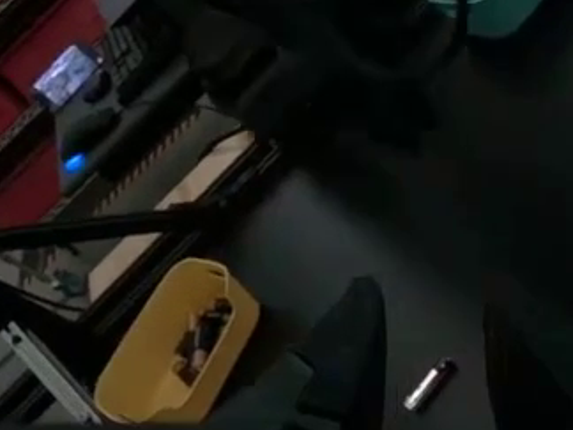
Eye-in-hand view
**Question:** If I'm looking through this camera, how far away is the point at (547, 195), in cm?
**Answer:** 41.5

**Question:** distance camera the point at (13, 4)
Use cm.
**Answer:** 233.0

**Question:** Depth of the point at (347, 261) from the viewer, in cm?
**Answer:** 52.3

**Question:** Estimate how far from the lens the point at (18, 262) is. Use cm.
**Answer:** 308.5

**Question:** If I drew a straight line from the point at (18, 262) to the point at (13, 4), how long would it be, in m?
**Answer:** 1.313

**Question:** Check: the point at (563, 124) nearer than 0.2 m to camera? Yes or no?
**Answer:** no

